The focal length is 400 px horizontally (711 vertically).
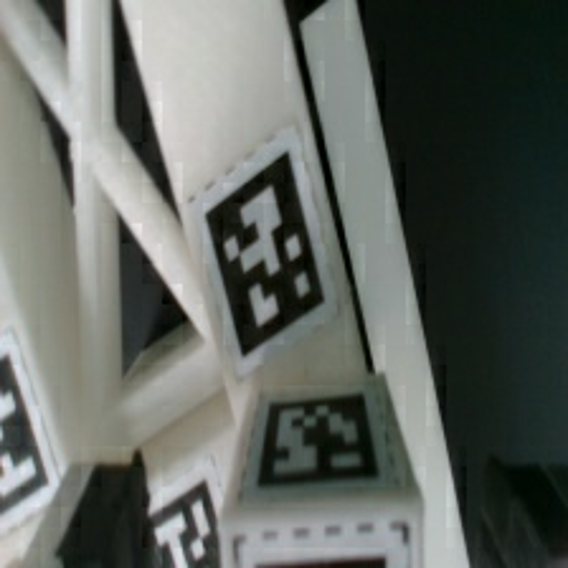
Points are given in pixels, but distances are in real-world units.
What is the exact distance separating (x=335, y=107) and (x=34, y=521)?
4.61 inches

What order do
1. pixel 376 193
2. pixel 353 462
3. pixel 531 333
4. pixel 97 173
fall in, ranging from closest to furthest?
pixel 353 462
pixel 97 173
pixel 376 193
pixel 531 333

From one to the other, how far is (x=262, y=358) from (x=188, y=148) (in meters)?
0.030

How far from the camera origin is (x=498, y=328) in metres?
0.174

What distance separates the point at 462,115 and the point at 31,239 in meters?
0.150

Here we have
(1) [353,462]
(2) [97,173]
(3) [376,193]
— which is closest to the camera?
(1) [353,462]

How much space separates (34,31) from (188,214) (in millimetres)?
42

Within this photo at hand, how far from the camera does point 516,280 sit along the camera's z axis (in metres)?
0.170

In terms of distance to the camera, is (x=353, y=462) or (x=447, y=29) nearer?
(x=353, y=462)

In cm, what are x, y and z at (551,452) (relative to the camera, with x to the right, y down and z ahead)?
(11.8, 4.4, 18.0)

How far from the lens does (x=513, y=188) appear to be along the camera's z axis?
0.543 feet

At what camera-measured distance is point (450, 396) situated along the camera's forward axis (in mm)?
178

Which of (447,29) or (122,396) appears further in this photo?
(447,29)

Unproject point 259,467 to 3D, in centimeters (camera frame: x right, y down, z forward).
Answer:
(-0.5, 1.9, 7.0)

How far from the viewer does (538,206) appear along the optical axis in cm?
16.6

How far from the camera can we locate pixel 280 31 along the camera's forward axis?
0.265 ft

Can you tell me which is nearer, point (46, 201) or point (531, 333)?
point (46, 201)

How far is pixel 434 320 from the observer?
0.174 meters

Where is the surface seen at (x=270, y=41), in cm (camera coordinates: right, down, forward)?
(-0.4, -2.7, 8.1)

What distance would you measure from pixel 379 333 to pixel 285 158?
87mm

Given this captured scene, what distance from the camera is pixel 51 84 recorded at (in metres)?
0.091

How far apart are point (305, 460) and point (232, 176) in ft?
0.121

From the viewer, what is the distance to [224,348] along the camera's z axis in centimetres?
9.0
